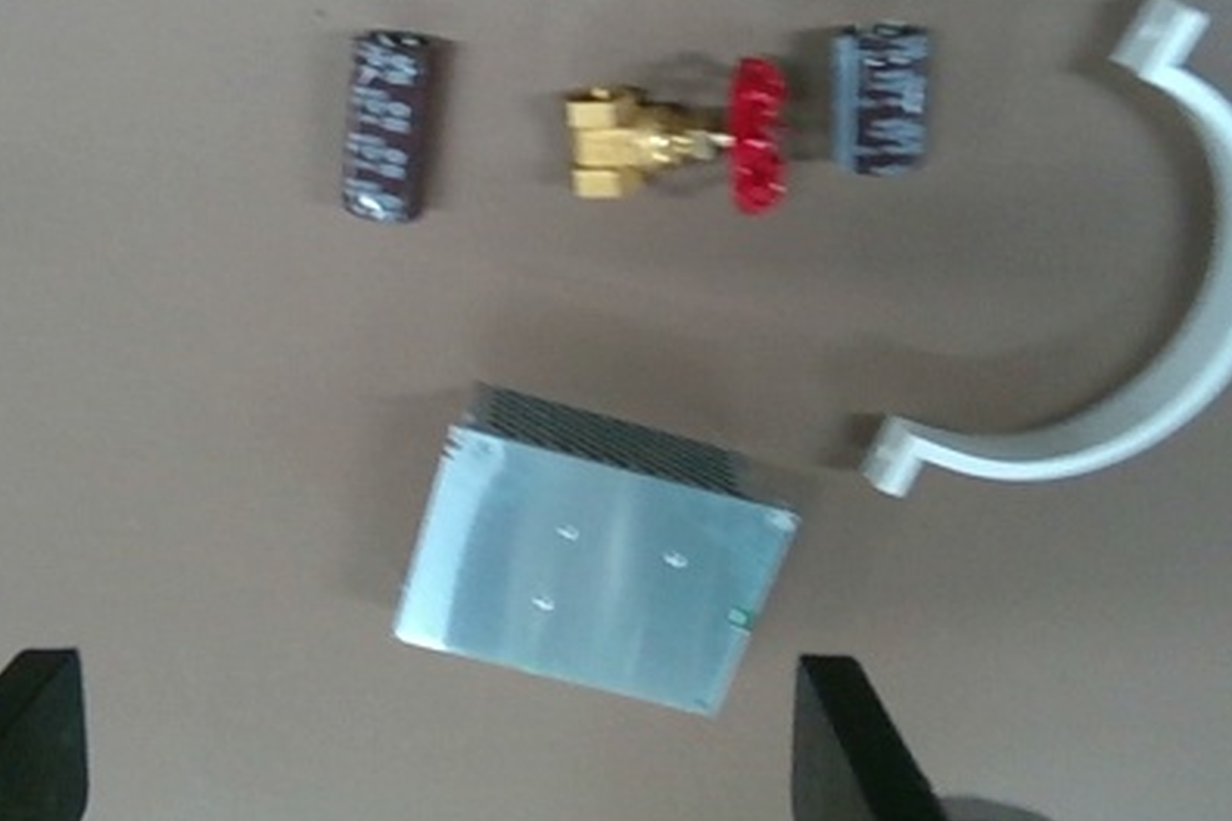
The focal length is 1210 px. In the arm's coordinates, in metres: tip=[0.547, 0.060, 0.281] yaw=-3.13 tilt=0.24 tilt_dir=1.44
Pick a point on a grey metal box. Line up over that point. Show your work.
Grey metal box: at (595, 586)
Where the gripper would land: (510, 180)
Offset right in the image ≈ 0.029 m
Offset up in the image ≈ -0.149 m
Image right, in the arm's axes = (cos(yaw), sin(yaw)) = (cos(-3.13), sin(-3.13)) = (-1.000, -0.012)
Image up, in the arm's axes = (-sin(yaw), cos(yaw)) = (0.012, -1.000)
Move = offset right × image right + offset up × image up = 0.029 × (-1.000, -0.012) + (-0.149) × (0.012, -1.000) = (-0.031, 0.149) m
Goal = tip + move = (0.547, 0.060) + (-0.031, 0.149) = (0.516, 0.209) m
Length of the move = √((-0.031)² + 0.149²) = 0.152 m
Lined up to begin with (within 0.02 m)? 0.152 ≥ 0.02, so no
